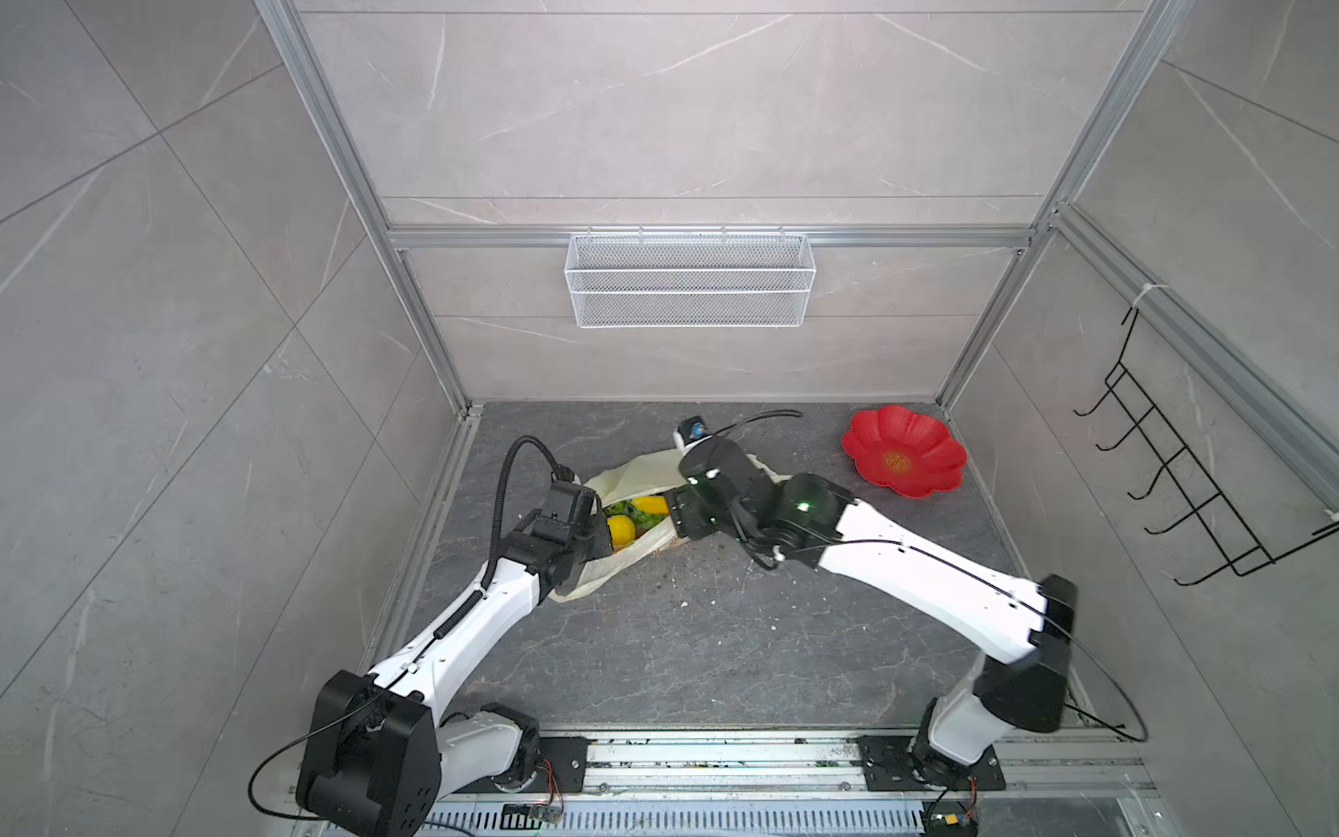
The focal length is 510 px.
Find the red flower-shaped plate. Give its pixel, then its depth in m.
(899, 448), 1.145 m
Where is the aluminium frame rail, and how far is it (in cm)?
(325, 105), 76.6 cm
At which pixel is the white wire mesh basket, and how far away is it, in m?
(608, 288), 0.955 m
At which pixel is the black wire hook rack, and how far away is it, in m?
(1167, 450), 0.722 m
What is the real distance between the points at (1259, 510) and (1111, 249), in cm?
41.9
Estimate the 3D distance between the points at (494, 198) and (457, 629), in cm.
74.5
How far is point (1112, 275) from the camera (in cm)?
77.0
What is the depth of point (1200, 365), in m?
0.639
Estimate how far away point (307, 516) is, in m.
0.770
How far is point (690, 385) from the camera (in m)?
1.240
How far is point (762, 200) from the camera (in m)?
0.904
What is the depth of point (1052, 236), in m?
0.923
